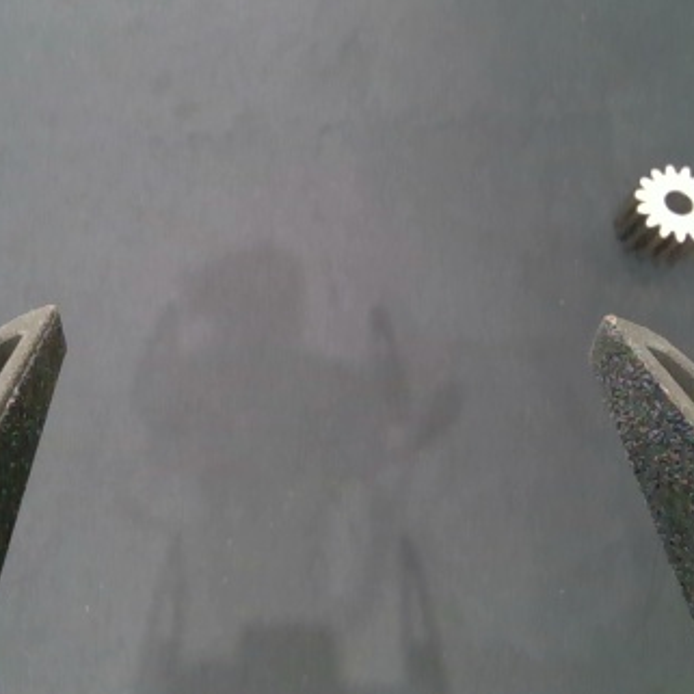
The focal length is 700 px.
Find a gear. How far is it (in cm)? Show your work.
Position in the image: (671, 217)
Edge pixels: (652, 252), (693, 176)
Apparent span = sqrt((693 - 652)**2 + (252 - 176)**2) = 86 px
Real span ~ 4.3 cm
Distance = focal length * real span / apparent span = 700 * 4.3 / 86 = 35.0 cm
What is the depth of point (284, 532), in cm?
32.6
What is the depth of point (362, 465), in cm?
33.5
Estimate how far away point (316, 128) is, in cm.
39.5
